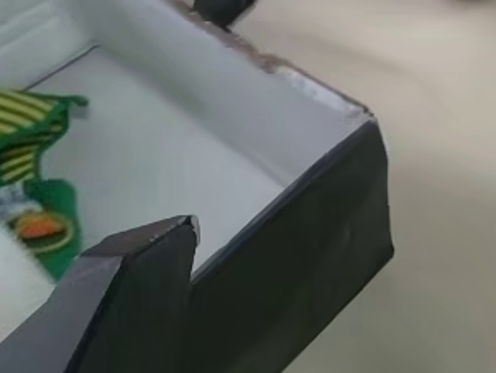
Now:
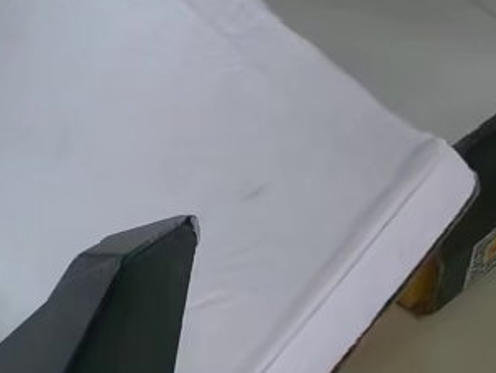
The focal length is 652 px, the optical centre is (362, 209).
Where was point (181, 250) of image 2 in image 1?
on the gripper
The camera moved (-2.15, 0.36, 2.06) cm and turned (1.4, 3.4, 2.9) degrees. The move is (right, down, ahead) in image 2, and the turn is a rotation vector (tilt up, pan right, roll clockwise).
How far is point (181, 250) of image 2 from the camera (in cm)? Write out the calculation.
Match in image 1: it moves with the camera, so can't triangulate
Depth ~ 9.5 cm
